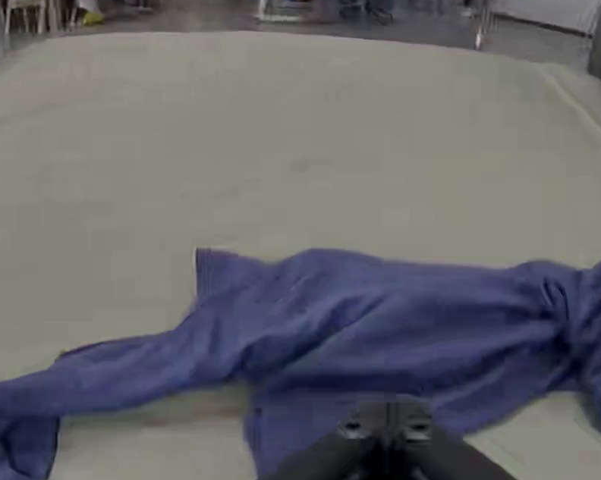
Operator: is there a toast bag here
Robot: no
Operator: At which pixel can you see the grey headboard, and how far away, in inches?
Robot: I don't see a grey headboard.
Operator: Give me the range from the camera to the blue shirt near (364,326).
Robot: Looks like 11.0 inches.
